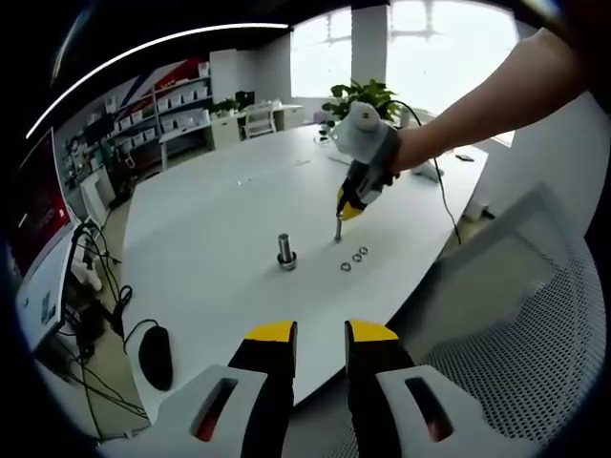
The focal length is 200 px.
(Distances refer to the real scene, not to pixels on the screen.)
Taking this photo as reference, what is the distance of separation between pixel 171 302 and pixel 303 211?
0.371 metres

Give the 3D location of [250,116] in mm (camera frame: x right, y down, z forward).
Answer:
(-1053, -1819, 2706)

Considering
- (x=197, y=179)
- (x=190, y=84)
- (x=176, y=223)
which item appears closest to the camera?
(x=176, y=223)

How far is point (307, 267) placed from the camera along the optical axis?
36.8 centimetres

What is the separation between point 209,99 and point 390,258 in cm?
584.5

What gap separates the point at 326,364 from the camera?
0.233m

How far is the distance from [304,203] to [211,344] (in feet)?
1.313

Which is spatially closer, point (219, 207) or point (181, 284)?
point (181, 284)

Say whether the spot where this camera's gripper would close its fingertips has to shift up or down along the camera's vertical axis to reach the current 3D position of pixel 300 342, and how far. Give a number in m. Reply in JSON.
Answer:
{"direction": "down", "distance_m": 0.109}

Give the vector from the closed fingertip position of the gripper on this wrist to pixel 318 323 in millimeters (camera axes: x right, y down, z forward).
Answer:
(4, 89, 159)

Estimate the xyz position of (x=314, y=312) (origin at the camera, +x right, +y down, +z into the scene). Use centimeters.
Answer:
(-0.4, 12.6, 29.8)

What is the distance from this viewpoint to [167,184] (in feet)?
2.311

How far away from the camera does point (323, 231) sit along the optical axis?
1.461 ft

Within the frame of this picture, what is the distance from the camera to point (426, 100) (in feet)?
6.241

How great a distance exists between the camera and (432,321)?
26.0 cm

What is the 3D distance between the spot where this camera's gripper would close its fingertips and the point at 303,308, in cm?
19.4

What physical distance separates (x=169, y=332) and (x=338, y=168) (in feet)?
2.315

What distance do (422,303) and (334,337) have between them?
6.62 inches

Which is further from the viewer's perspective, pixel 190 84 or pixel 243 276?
pixel 190 84

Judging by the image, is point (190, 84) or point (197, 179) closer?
point (197, 179)

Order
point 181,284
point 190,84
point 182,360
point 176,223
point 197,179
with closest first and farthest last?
point 182,360
point 181,284
point 176,223
point 197,179
point 190,84

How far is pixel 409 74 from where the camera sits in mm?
1852

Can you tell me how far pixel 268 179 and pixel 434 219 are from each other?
52.8 centimetres

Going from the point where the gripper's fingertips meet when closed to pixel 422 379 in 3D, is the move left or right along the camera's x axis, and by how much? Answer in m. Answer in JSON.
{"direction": "right", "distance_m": 0.039}

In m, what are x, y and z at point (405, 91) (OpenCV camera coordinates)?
(1.179, -1.883, 2.034)

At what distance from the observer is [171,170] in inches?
33.49

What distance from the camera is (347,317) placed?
0.954ft
